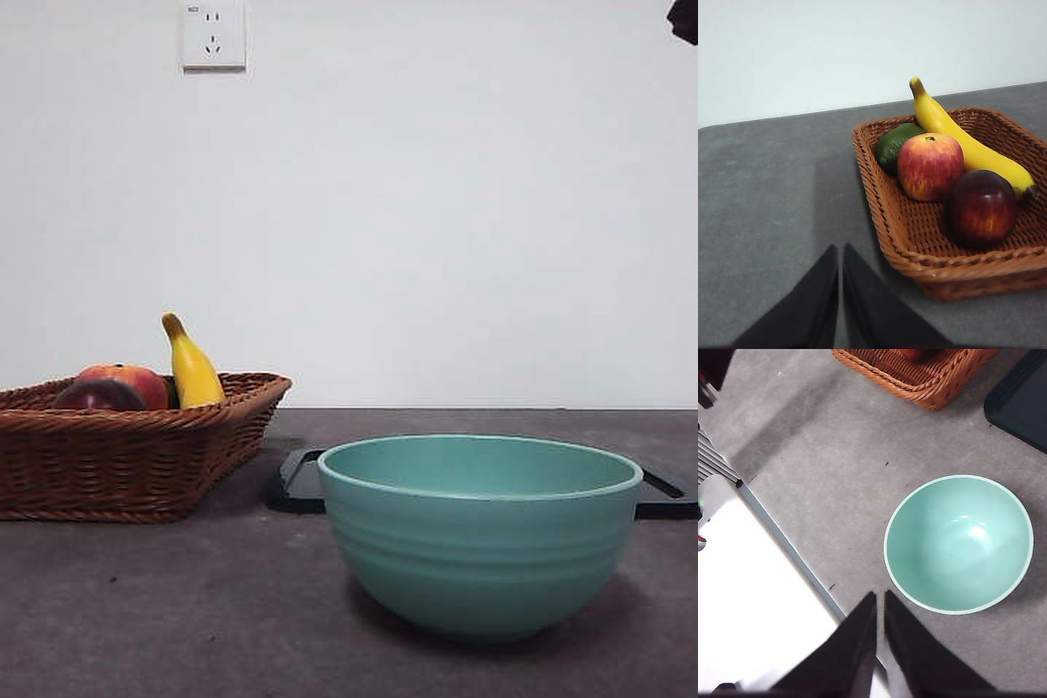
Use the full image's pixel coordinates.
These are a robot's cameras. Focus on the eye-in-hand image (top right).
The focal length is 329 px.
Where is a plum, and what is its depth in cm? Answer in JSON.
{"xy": [981, 205], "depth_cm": 26.8}
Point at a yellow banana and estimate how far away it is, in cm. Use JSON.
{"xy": [966, 142], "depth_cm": 38.2}
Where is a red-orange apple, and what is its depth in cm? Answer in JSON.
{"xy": [930, 166], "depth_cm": 32.9}
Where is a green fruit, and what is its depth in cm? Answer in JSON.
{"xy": [894, 143], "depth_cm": 39.9}
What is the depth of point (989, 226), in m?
0.269
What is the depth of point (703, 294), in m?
0.295
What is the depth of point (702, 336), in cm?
25.8
